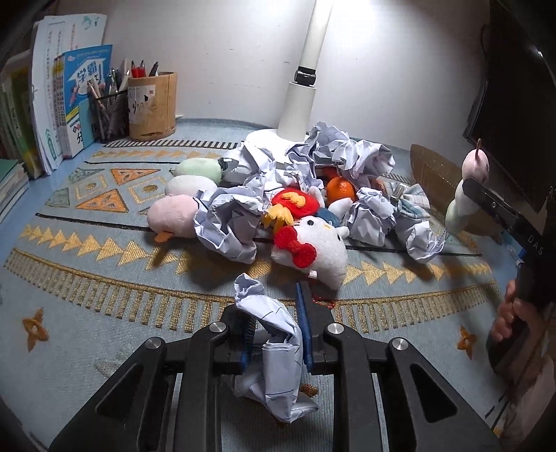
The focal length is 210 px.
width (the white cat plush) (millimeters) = 56
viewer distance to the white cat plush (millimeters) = 142
